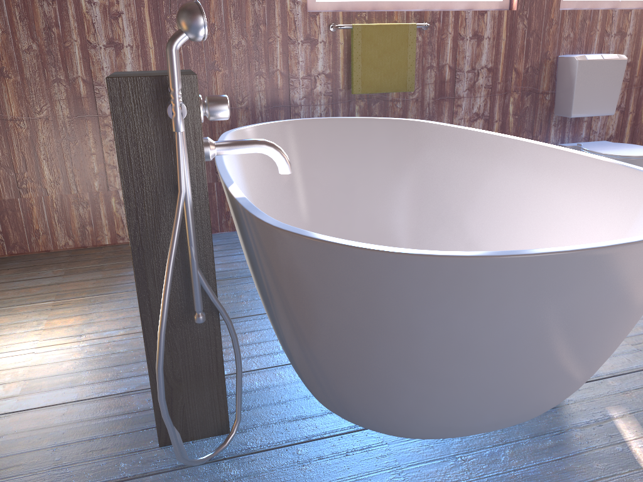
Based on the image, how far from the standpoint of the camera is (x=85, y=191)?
2933 mm

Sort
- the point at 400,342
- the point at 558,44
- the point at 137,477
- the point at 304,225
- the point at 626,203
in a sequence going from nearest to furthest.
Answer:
the point at 400,342 → the point at 137,477 → the point at 626,203 → the point at 304,225 → the point at 558,44

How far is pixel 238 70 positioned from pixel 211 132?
1.18ft

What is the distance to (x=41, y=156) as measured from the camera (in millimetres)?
2823

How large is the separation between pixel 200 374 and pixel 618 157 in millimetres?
2669

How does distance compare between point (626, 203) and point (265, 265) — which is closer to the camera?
point (265, 265)

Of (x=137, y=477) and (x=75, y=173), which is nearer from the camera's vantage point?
(x=137, y=477)

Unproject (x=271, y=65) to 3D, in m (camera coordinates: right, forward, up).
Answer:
(-0.27, 2.98, 0.94)

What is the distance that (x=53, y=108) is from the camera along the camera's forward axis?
2769 mm

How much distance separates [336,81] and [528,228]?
152cm

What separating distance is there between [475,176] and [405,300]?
139 centimetres

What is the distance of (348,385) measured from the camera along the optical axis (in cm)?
133

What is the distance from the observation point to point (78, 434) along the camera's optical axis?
5.08 feet

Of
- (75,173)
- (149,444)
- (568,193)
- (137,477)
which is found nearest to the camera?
(137,477)

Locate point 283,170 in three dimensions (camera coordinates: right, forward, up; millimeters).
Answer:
(-99, 1458, 185)

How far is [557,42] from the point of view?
338 centimetres

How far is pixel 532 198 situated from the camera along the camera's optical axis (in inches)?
79.0

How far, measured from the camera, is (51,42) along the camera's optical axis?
2.68 meters

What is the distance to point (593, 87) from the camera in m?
3.35

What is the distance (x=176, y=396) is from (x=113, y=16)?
6.74 ft

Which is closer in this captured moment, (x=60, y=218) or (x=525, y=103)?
(x=60, y=218)

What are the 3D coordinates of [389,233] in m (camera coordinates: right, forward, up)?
(0.33, 2.70, 0.04)

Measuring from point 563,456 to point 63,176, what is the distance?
8.51 ft
